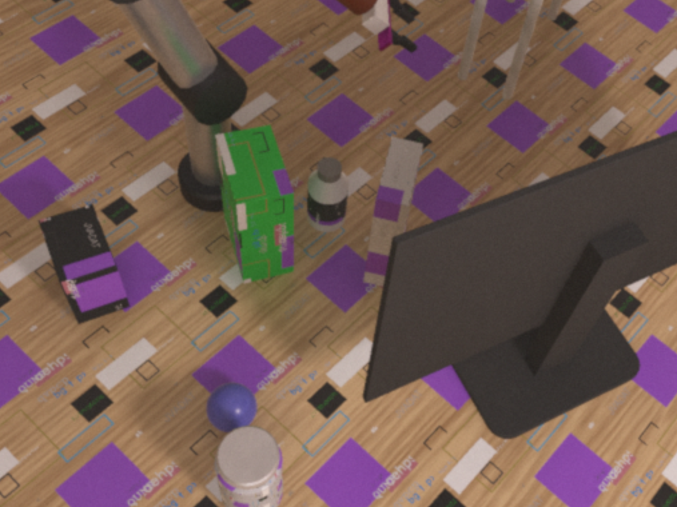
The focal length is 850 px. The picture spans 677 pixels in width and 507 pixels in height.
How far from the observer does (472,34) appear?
1.196m

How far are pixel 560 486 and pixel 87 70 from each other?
85.0 centimetres

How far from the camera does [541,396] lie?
3.270 ft

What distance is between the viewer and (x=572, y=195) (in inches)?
27.28

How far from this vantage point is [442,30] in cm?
132.8

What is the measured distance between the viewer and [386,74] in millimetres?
1272

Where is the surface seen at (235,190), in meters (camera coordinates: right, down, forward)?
(-0.110, -0.068, 0.936)

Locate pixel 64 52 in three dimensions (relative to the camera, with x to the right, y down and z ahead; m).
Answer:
(-0.385, -0.285, 1.256)

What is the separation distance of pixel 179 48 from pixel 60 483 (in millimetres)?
473

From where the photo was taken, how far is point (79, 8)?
130.3 centimetres

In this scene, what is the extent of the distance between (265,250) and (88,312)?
0.214 meters

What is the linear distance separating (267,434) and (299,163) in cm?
44.9

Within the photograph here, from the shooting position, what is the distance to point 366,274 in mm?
1062

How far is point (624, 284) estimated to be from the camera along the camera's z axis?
0.967 metres
